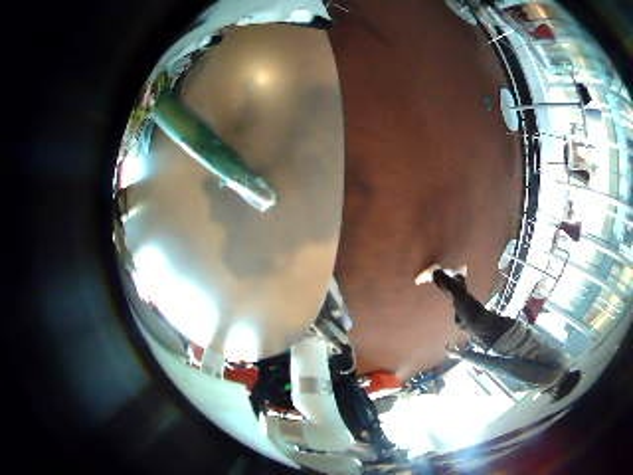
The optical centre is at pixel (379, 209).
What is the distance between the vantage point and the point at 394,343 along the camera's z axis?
93.7 centimetres

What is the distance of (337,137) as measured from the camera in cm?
14.2

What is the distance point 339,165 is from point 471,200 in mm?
1063

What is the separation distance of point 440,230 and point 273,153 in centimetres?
85.4

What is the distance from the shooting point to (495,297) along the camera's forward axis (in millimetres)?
2450

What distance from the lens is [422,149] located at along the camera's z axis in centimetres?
66.4

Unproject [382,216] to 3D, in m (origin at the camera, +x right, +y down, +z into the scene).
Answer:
(0.012, 0.033, 0.643)

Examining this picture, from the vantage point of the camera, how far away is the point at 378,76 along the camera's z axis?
19.92 inches

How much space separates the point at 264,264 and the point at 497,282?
2.876 metres

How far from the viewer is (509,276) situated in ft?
7.074

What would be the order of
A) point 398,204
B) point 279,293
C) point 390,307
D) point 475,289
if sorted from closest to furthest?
point 279,293, point 398,204, point 390,307, point 475,289

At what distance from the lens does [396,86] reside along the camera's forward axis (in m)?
0.549

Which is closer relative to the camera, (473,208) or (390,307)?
(390,307)

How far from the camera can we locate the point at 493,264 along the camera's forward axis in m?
1.520

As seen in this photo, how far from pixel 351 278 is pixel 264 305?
0.510 meters

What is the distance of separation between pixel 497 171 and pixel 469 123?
57.7cm

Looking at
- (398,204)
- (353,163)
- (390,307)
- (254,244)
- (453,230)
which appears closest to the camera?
(254,244)

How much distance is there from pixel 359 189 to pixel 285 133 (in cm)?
44.7

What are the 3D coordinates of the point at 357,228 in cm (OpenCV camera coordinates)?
(-9.3, 8.0, 59.7)

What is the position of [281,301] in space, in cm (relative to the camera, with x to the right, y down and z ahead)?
(-13.9, 13.2, 16.4)

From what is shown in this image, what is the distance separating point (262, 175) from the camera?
12.5cm

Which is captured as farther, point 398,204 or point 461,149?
point 461,149

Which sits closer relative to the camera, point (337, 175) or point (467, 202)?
point (337, 175)
